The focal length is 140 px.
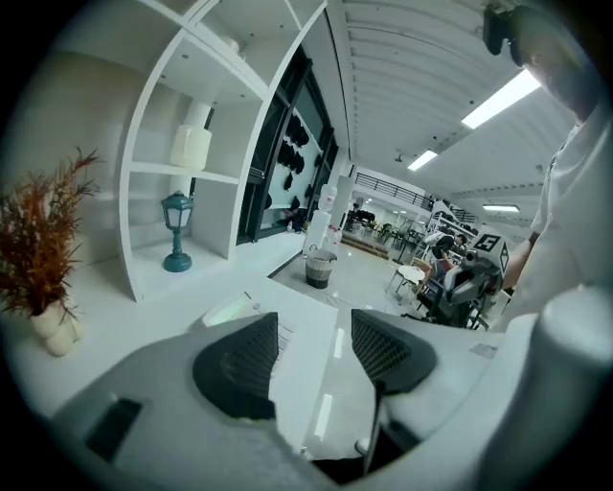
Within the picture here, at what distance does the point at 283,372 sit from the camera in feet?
0.601

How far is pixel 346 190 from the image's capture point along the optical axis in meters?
3.561

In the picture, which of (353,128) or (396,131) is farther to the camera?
(353,128)

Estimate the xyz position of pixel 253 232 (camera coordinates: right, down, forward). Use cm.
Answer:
(-60.6, -12.2, 149.8)

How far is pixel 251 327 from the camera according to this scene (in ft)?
0.233

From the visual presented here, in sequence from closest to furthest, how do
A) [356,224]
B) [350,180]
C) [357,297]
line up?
[357,297], [350,180], [356,224]

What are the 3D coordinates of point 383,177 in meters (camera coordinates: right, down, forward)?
(2.634, -2.352, 4.566)

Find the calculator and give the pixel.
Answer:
(230, 310)

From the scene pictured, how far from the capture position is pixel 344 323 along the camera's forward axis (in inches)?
52.32

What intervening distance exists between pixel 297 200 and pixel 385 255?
328.3 cm

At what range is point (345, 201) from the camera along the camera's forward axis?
3.612 meters

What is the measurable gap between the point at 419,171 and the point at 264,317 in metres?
4.875

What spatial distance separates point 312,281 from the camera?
175.3cm

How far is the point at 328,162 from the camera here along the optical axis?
3125mm

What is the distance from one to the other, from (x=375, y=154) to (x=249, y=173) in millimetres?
3941

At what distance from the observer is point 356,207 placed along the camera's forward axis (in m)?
4.913

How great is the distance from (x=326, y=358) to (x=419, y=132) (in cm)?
340.9

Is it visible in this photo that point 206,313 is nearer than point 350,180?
Yes
